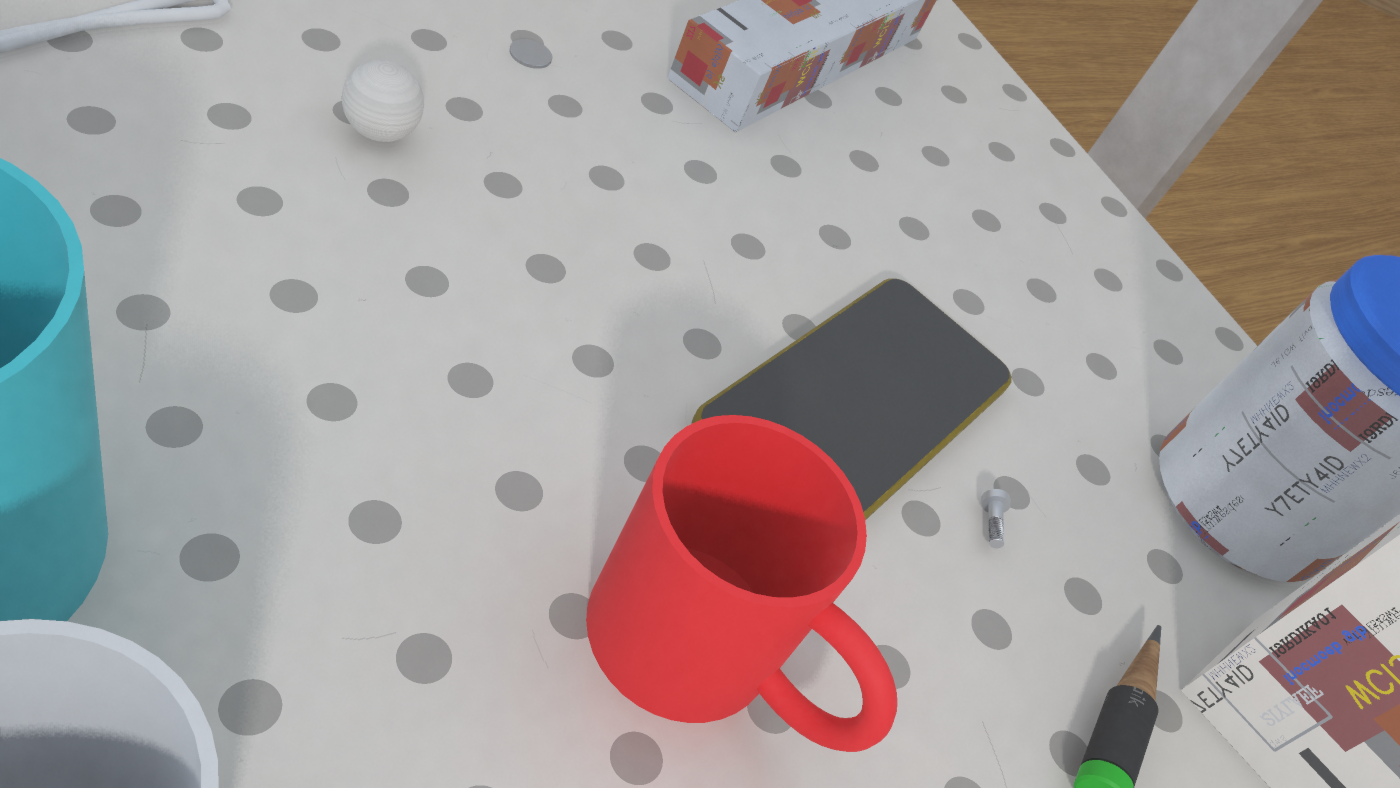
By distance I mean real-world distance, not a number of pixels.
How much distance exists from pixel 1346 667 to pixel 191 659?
0.37 metres

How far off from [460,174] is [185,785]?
1.009 ft

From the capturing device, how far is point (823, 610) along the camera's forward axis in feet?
1.08

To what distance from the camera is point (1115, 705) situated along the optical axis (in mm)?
410

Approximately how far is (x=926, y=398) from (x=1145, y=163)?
1.27m

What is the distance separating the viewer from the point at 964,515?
0.47 m

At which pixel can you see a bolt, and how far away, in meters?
[996,511], 0.461 meters

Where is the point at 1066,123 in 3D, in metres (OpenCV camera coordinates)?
(0.701, -0.517, 2.201)

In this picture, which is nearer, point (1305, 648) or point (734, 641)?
point (734, 641)

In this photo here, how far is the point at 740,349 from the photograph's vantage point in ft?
1.59

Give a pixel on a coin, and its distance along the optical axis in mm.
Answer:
(530,53), 567 mm

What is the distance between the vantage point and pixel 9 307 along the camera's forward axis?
31.2 centimetres

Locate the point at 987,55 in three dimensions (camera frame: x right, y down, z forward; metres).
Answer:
(0.182, -0.214, 0.728)

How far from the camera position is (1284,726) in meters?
0.41

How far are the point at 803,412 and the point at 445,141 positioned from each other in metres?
0.20

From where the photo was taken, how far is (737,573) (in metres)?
0.41

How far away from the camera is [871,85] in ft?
2.16

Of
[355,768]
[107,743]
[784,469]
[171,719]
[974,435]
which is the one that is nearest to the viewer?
[171,719]

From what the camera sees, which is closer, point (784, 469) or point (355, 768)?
point (355, 768)
